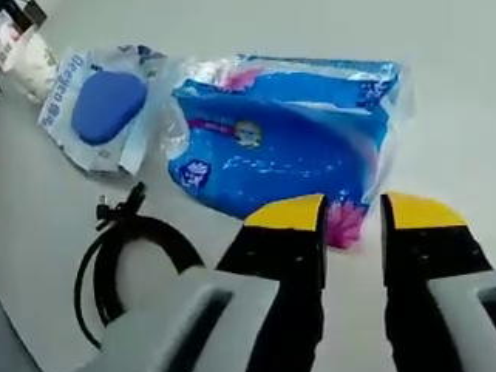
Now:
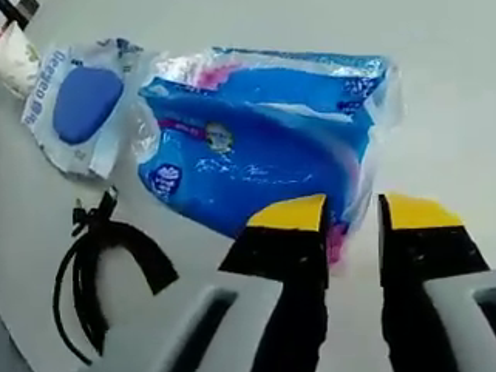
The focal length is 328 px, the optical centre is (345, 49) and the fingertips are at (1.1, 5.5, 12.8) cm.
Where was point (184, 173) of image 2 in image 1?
[213, 169]
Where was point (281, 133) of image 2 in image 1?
[309, 128]
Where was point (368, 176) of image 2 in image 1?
[386, 165]
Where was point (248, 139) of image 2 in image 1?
[276, 135]
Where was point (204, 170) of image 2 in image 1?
[233, 165]
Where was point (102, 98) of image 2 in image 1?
[126, 100]
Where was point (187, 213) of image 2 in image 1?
[216, 206]
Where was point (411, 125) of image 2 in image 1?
[421, 126]
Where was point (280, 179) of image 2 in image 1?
[307, 170]
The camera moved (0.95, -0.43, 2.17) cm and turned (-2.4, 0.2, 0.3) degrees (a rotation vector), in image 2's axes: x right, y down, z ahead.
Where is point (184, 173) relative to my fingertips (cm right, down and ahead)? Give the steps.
Same point in image 1: (213, 169)
Lens distortion: too large to triangulate
Depth ~ 15.1 cm
Right of the camera ~ -8.6 cm
Down from the camera ~ 6.6 cm
Offset = (right, down, depth) - fingertips = (-8.6, 6.6, 15.1) - (1.1, 5.5, 12.8) = (-9.7, 1.1, 2.3) cm
If I closed now, would that point be between the fingertips? no
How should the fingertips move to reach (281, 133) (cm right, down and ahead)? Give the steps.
Same point in image 1: (309, 128)
Lens distortion: small
With the camera's turn undone = (309, 128) rotated by (2.4, -0.2, -0.3) degrees = (309, 114)
Parallax in x = 309 - 281 = 28 px
Pixels from centre = 309 - 345 = -36 px
Depth = (focal length * move right - pixels from centre * move ahead) / parallax = (328 * 0.95 - (-36) * 2.17) / 28 = (311.6 - (-78.12)) / 28 = 389.72 / 28 = 13.9 cm
Right of the camera ~ -2.8 cm
Down from the camera ~ 3.7 cm
Offset = (right, down, depth) - fingertips = (-2.8, 3.7, 13.9) - (1.1, 5.5, 12.8) = (-3.9, -1.8, 1.1) cm
If I closed now, would that point be between the fingertips? no
